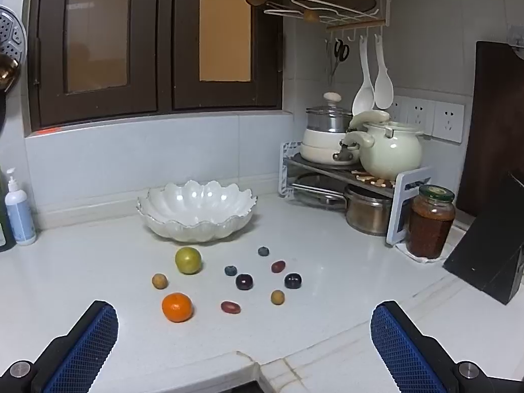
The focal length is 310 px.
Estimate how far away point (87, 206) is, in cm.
75.4
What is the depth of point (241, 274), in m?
0.522
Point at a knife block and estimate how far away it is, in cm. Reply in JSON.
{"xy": [487, 259], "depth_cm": 45.2}
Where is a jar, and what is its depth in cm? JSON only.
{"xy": [431, 215], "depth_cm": 55.3}
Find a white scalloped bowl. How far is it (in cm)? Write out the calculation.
Position in the image: (193, 211)
Opposite edges: (138, 211), (251, 211)
Size in the image = 251 - 138 = 113 px
Real size ≈ 27.1 cm
Depth = focal length × real size / size in the image = 310 × 27.1 / 113 = 74.3 cm
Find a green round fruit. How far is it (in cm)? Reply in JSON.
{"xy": [188, 259], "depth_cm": 54.3}
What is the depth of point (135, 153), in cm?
77.8
